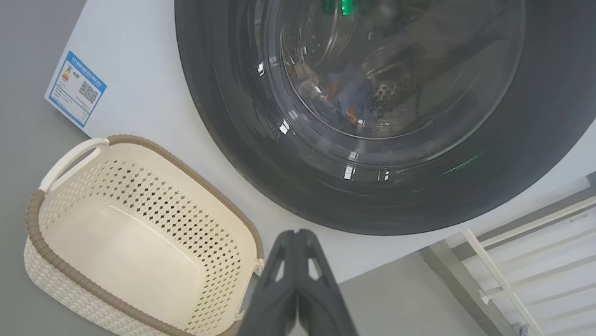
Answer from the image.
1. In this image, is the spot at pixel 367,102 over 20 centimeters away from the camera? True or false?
true
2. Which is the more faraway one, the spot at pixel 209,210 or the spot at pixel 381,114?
the spot at pixel 209,210
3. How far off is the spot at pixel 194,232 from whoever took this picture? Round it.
54 centimeters
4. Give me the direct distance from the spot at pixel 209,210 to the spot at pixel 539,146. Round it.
47 centimeters
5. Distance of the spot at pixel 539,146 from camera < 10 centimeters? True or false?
false
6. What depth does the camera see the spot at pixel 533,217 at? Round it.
136 centimeters
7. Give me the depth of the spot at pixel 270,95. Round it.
42 centimeters
